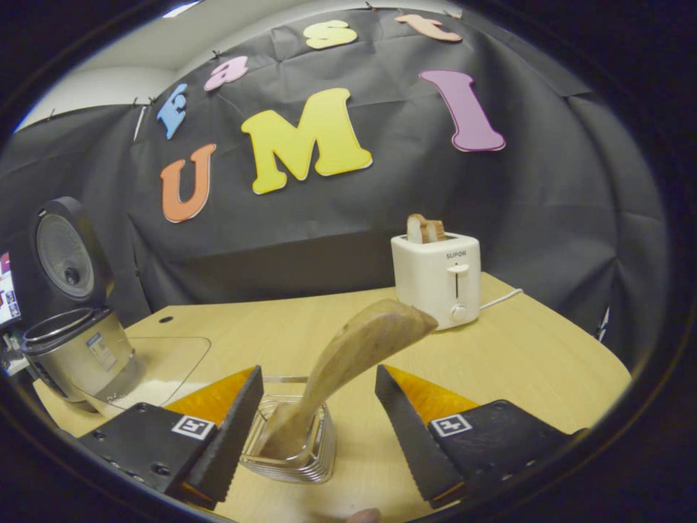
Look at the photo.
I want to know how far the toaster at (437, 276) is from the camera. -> ~0.372 meters
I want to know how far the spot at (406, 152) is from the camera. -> ~0.509 meters
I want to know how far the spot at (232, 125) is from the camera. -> ~0.632 meters
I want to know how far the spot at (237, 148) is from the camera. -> ~0.642 meters
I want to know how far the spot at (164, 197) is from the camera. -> ~0.743 meters
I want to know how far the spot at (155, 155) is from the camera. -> ~0.757 meters
